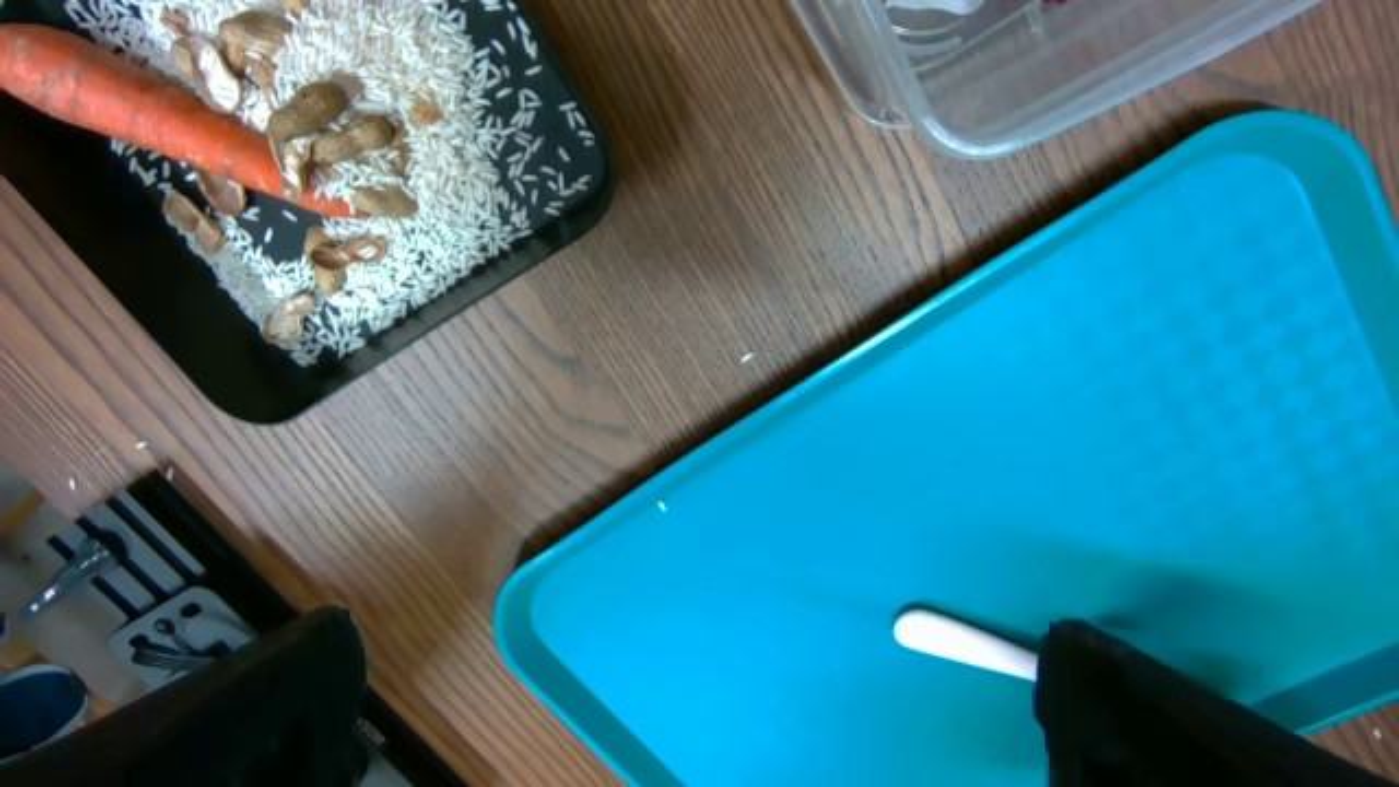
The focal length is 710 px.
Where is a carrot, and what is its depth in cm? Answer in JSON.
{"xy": [79, 84], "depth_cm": 24.6}
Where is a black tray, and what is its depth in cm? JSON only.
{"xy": [60, 165], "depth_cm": 27.3}
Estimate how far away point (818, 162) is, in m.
0.277
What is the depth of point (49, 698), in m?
0.342
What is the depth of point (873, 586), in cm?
34.4
